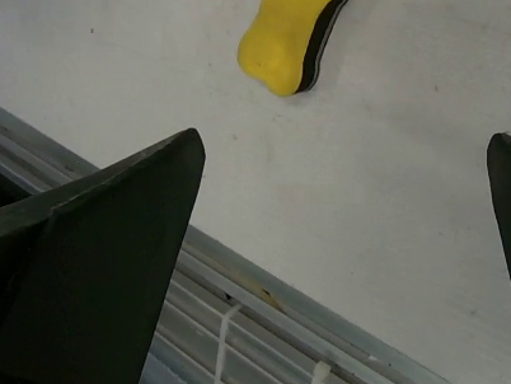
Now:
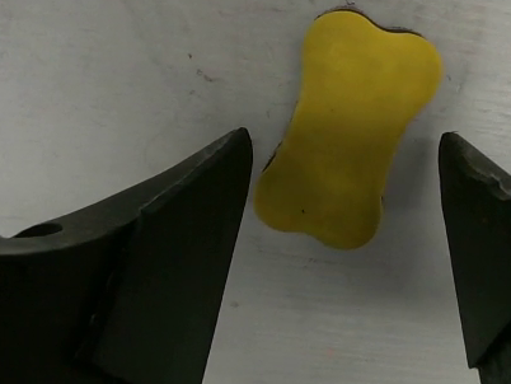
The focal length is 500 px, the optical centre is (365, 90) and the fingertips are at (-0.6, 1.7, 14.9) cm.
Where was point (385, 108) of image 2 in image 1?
[308, 0]
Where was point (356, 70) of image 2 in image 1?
out of view
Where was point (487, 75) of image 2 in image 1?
out of view
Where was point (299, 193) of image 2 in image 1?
[259, 52]
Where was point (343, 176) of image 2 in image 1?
[283, 43]
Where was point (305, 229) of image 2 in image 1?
[260, 77]
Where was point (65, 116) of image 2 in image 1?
out of view
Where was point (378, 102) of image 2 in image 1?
out of view
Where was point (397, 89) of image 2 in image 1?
out of view
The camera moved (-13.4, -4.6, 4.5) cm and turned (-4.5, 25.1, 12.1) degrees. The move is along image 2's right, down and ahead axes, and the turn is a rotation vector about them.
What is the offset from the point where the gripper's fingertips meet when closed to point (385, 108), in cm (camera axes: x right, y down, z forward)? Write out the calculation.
Same point in image 1: (308, 0)
Lens distortion: small
Corrected for the turn = (308, 0) rotated by (4.5, -25.1, -12.1) degrees = (28, -18)
Disparity in x = 28 - 385 = -357 px
Pixels from centre = 28 - 365 = -337 px
Depth = (focal length × move right - pixels from centre × move ahead) / disparity = (500 × (-13.4) - (-337) × 4.5) / (-357) = (-6700 - (-1516.5)) / (-357) = -5183.5 / (-357) = 14.5 cm
Right of the camera = (x - centre x) × depth / focal length = (385 - 365) × 14.5 / 500 = 0.6 cm
Down from the camera = (y - centre y) × depth / focal length = (108 - 90) × 14.5 / 500 = 0.5 cm
From the fingertips = (right, down, depth) - fingertips = (0.6, 0.5, 14.5) - (-0.6, 1.7, 14.9) = (1.2, -1.2, -0.4) cm
Between the fingers? maybe
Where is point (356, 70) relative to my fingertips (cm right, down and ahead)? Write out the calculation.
Same point in image 1: out of view, so can't triangulate
Depth ≈ 13.9 cm
Right of the camera = (x - centre x) × depth / focal length = (356 - 365) × 13.9 / 500 = -0.3 cm
Down from the camera = (y - centre y) × depth / focal length = (70 - 90) × 13.9 / 500 = -0.6 cm
From the fingertips = (right, down, depth) - fingertips = (-0.3, -0.6, 13.9) - (-0.6, 1.7, 14.9) = (0.3, -2.3, -1.0) cm
Between the fingers? no
